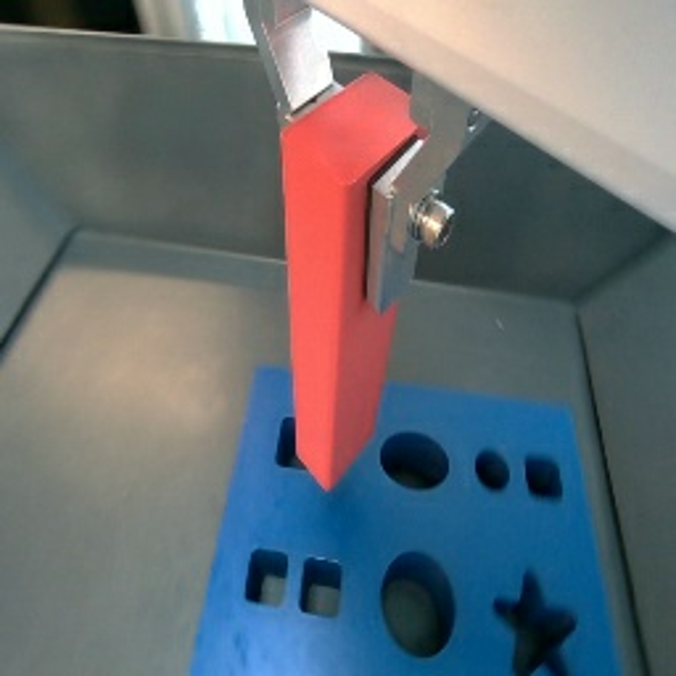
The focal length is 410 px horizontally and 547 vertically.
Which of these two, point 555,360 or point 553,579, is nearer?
point 553,579

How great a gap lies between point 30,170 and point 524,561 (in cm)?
51.5

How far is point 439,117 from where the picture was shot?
0.308ft

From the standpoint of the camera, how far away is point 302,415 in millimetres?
193

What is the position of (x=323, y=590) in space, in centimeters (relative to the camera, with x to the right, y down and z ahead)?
(-0.5, 12.7, 27.4)

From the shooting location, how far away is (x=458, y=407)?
290 mm

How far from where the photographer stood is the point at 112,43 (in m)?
0.338

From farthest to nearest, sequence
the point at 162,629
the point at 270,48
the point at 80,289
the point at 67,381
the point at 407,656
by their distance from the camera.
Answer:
the point at 80,289 > the point at 67,381 > the point at 162,629 > the point at 407,656 > the point at 270,48

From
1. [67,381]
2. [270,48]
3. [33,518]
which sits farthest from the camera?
[67,381]

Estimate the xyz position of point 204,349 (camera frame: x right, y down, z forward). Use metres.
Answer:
(-0.115, 0.008, 0.377)

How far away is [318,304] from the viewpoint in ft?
0.464

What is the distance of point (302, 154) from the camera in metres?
0.110

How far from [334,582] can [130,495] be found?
0.544 feet

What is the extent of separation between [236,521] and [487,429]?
0.172m

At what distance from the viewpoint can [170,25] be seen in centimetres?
39.4

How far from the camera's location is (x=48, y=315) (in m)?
0.398

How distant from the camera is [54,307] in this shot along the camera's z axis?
0.402 metres

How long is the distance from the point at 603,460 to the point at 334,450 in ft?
0.838

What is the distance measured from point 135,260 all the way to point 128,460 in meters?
0.176

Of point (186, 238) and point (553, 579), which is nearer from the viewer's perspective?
point (553, 579)

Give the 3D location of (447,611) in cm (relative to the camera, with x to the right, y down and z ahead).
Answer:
(7.0, 12.3, 24.6)

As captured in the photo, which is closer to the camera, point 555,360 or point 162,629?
point 162,629

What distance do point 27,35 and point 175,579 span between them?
1.159ft
